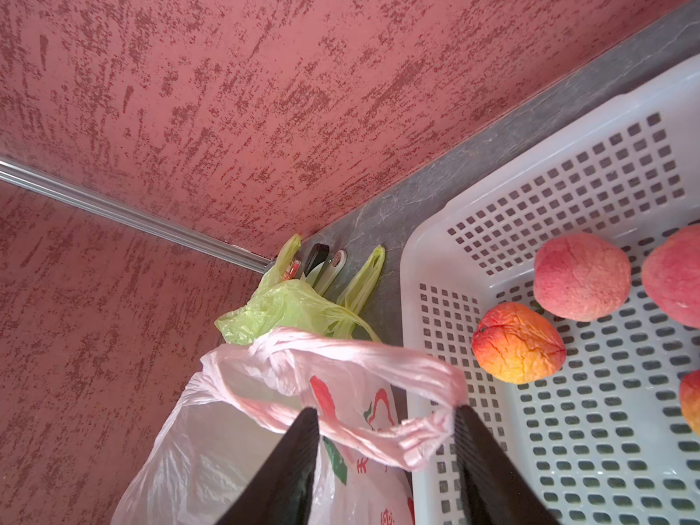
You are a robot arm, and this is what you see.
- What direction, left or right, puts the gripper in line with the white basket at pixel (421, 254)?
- right
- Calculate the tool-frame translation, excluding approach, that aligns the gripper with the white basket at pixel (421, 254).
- 3.7 cm right / 4.0 cm down
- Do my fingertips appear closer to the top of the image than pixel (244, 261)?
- no
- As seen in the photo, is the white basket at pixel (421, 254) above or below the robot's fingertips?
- above
